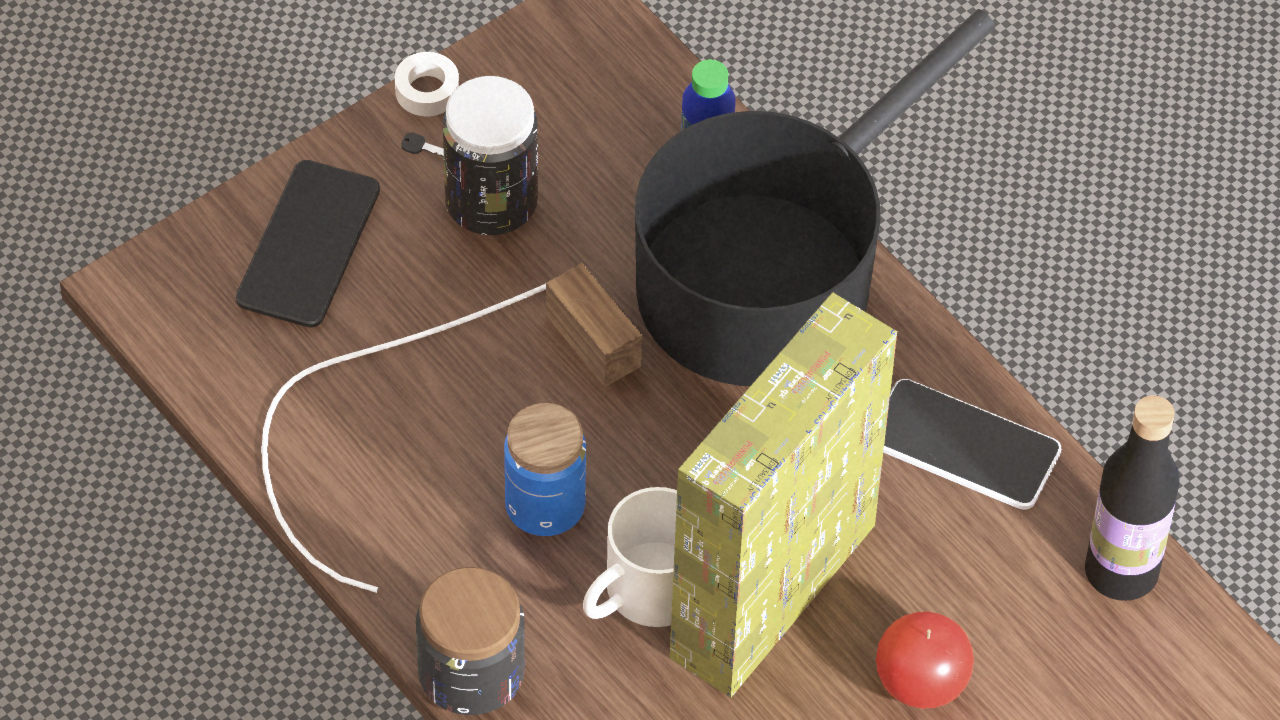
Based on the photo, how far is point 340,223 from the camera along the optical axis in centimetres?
376.7

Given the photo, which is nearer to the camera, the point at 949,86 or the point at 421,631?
the point at 421,631

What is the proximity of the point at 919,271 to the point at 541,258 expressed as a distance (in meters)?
1.08

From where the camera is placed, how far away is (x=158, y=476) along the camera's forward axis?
15.137 ft

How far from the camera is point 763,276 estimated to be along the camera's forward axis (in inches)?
147.62

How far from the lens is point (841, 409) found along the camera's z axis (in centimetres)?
337.1

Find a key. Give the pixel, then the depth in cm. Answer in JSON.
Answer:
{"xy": [419, 145], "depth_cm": 382.0}

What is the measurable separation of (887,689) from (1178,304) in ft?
4.40

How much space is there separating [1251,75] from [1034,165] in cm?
27.4

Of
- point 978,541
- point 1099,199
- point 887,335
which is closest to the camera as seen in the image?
point 887,335

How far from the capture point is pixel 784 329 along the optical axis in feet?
11.89

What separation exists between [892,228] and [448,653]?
4.811ft

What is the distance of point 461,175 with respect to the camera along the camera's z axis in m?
3.71

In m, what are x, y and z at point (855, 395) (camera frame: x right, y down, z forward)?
(0.162, 0.027, 3.383)

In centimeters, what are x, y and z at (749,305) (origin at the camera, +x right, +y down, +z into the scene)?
(9.1, -4.5, 373.3)

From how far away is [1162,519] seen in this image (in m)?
3.49

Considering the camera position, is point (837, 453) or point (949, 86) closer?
point (837, 453)

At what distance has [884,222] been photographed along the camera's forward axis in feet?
15.77
